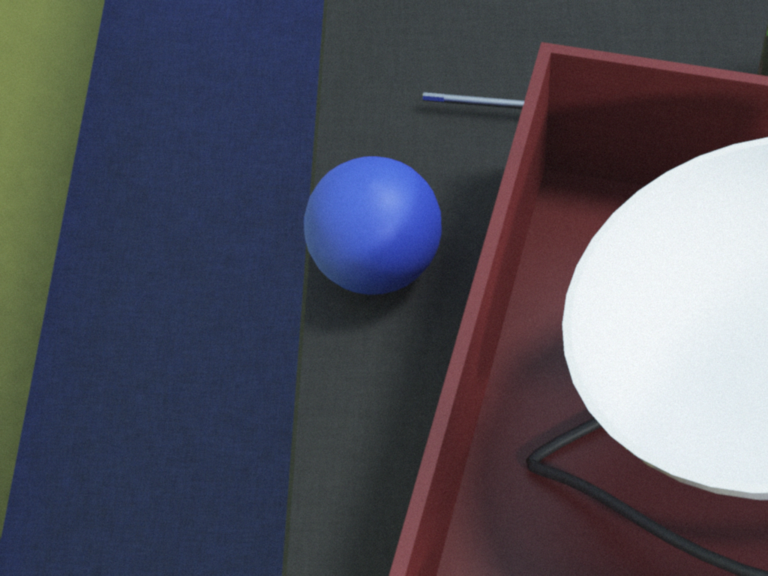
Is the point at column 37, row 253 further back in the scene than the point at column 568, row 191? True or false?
True.
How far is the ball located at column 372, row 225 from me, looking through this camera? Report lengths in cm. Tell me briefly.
Estimated at 62.3 cm.
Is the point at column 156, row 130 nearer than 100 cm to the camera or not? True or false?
False.
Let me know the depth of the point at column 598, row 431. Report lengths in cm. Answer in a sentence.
I'd say 61.7 cm.
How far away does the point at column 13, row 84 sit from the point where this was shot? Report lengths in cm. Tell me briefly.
About 146.3 cm from the camera.
